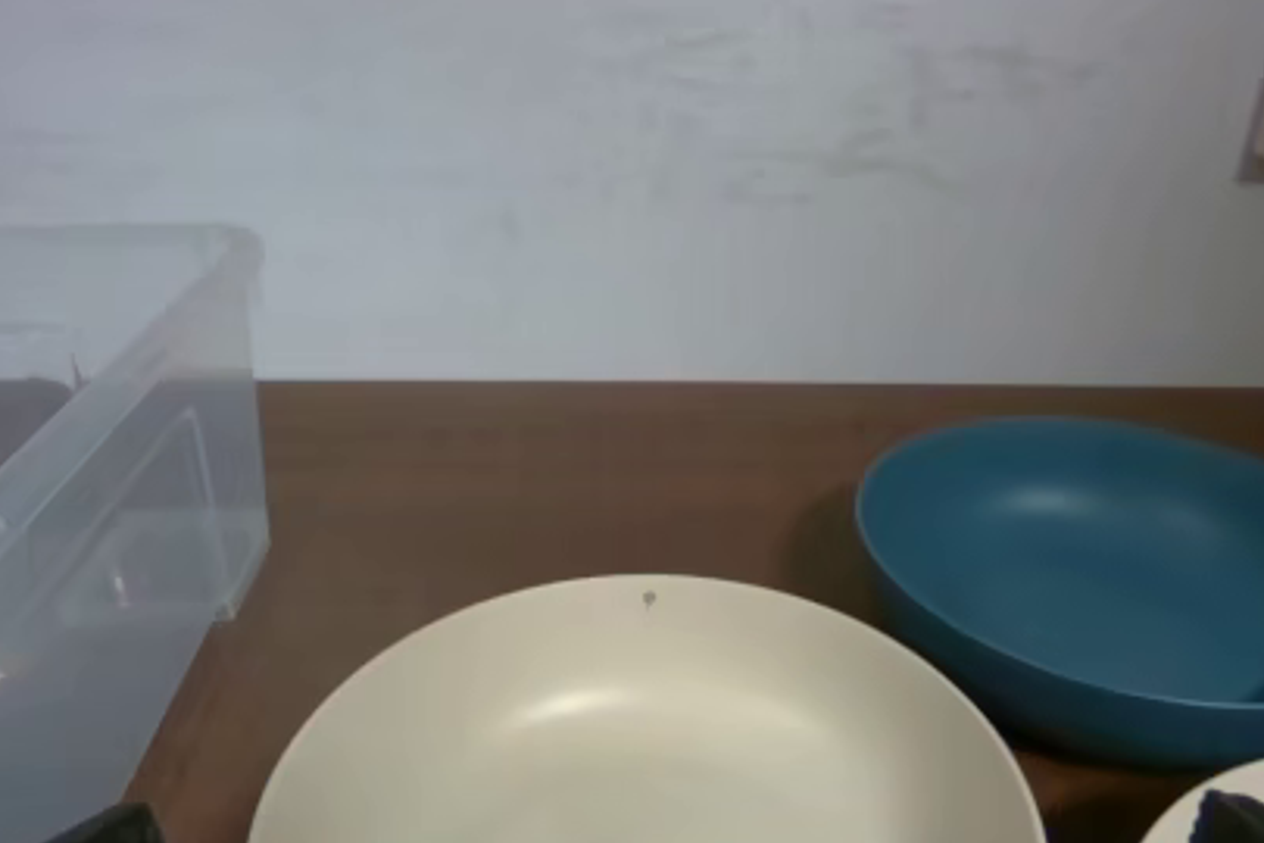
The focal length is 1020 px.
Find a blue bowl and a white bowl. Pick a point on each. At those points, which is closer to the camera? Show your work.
Blue bowl: pixel (1175, 613), depth ~ 42.1 cm
White bowl: pixel (647, 832), depth ~ 31.7 cm
Compare the depths: 31.7 < 42.1
Answer: white bowl
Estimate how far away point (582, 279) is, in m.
0.592
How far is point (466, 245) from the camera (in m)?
0.583
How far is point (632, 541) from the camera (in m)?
0.464
